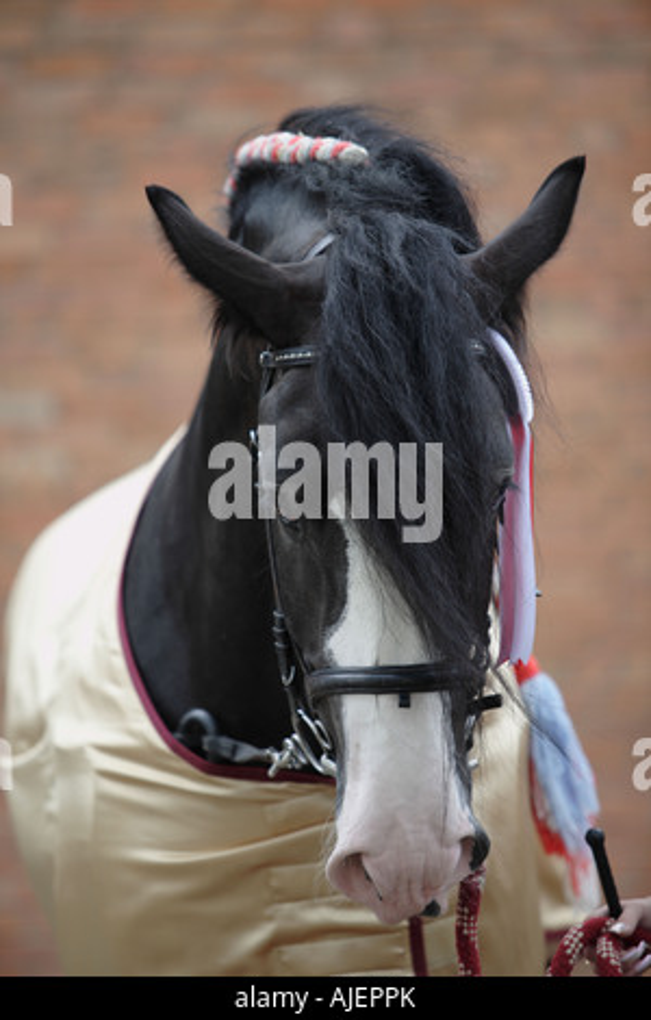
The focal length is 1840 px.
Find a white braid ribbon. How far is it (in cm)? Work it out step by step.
Pixel: (294, 153)
Edge pixels: (233, 161), (363, 148)
Apparent span = √((363 - 233)² + (161 - 148)²) = 131 px
True span ≈ 14.9 cm
Distance = focal length × true span / apparent span = 1840 × 14.9 / 131 = 209.3 cm
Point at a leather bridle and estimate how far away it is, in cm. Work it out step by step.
Pixel: (343, 676)
Edge pixels: (261, 354), (335, 771)
Apparent span = √((335 - 261)² + (771 - 354)²) = 424 px
True span ≈ 43.1 cm
Distance = focal length × true span / apparent span = 1840 × 43.1 / 424 = 187.0 cm
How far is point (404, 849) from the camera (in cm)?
174.3
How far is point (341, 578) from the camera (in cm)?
179.4
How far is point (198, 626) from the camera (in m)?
2.213
